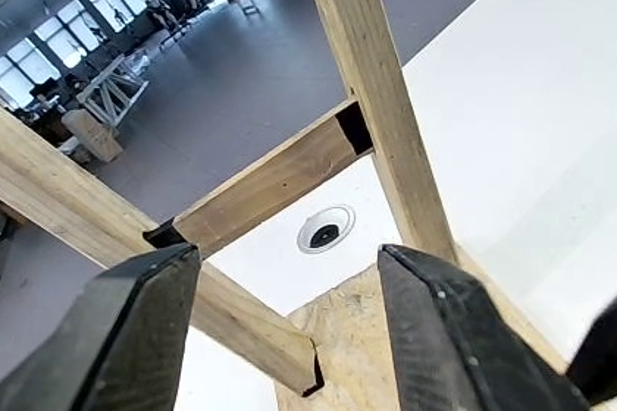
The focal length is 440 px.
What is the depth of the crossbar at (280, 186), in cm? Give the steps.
Physical size ≈ 2.1 cm
Edges: (263, 159), (292, 203)
Size in pixels = √((292 - 263)² + (203 - 159)²) = 53 px
Depth = focal length × physical size / size in pixels = 440 × 2.1 / 53 = 17.4 cm
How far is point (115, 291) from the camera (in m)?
0.071
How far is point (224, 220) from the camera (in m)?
0.175
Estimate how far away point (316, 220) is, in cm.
36.7
